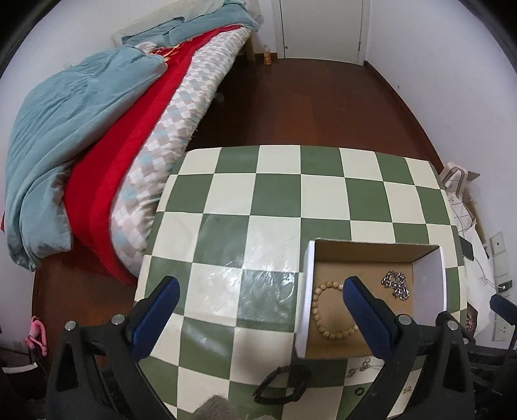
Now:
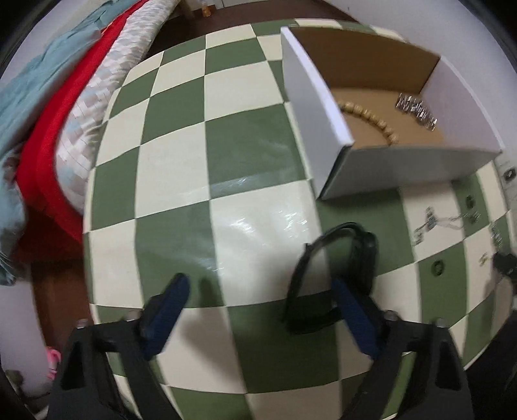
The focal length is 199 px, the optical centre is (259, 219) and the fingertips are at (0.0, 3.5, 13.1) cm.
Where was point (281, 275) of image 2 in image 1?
[261, 375]
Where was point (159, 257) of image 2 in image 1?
[196, 346]
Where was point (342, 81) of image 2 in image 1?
[344, 260]
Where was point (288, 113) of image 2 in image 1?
[298, 282]
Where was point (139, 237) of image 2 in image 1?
[184, 330]
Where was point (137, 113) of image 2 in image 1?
[190, 228]
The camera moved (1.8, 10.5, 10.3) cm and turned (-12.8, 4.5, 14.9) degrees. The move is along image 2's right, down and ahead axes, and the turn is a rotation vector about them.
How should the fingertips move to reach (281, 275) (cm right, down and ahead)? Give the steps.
Same point in image 1: (261, 375)
Lens distortion: too large to triangulate
Depth by eye ≈ 13.0 cm
Right of the camera = (x − centre x) × depth / focal length = (281 − 259) × 13.0 / 199 = 1.4 cm
Down from the camera = (y − centre y) × depth / focal length = (275 − 219) × 13.0 / 199 = 3.7 cm
Offset = (right, down, depth) − fingertips = (1.4, 3.7, 13.0) − (0.0, 3.5, 13.1) = (1.4, 0.2, -0.1) cm
Between the fingers? yes
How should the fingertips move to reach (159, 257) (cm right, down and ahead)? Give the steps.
Same point in image 1: (196, 346)
Lens distortion: too large to triangulate
Depth by eye ≈ 14.2 cm
Right of the camera ≈ -8.1 cm
Down from the camera ≈ 3.1 cm
Offset = (right, down, depth) − fingertips = (-8.1, 3.1, 14.2) − (0.0, 3.5, 13.1) = (-8.1, -0.4, 1.1) cm
Between the fingers? no
